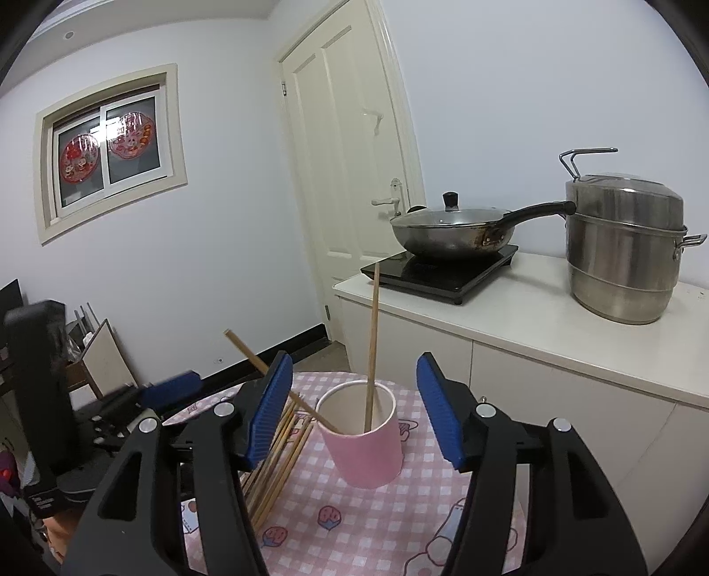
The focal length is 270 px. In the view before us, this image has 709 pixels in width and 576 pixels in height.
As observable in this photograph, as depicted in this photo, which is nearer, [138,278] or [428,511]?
[428,511]

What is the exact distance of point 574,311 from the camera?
37.4 centimetres

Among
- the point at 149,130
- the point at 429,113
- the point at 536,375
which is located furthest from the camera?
the point at 149,130

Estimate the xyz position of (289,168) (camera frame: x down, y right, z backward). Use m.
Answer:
(-0.776, -0.409, -1.615)

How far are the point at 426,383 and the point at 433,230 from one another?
1.549 ft

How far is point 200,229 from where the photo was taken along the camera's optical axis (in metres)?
1.376

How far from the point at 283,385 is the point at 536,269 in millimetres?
698

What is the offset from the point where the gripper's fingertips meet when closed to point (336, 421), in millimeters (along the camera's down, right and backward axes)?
(115, -19, -158)

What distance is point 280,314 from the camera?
1.785 m

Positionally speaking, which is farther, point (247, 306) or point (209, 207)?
point (247, 306)

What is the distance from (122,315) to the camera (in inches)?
45.34

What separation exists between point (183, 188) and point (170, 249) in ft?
1.150

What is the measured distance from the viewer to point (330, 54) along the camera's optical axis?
987mm

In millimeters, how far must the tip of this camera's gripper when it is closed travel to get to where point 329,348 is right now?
1795

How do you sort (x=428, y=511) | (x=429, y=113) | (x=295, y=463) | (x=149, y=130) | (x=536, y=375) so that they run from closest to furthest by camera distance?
(x=428, y=511) < (x=295, y=463) < (x=536, y=375) < (x=429, y=113) < (x=149, y=130)

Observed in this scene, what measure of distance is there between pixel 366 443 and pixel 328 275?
1525 mm

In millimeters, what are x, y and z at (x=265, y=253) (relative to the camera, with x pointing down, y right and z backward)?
(-224, -548, -1645)

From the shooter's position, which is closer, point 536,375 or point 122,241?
point 536,375

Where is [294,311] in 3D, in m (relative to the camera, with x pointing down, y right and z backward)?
(0.155, -0.397, -1.845)

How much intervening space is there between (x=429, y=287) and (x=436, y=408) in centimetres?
44.2

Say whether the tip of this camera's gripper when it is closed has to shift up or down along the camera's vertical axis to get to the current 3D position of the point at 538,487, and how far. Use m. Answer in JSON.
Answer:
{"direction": "down", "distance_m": 0.019}

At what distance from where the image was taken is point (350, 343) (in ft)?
2.392

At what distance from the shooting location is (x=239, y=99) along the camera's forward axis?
51.57 inches

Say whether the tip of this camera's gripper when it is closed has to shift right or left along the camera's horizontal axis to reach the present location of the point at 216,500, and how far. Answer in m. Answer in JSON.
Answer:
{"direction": "left", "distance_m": 0.031}

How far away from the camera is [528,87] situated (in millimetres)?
494

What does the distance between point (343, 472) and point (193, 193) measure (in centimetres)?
157.6

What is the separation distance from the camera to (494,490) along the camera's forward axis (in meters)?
0.044
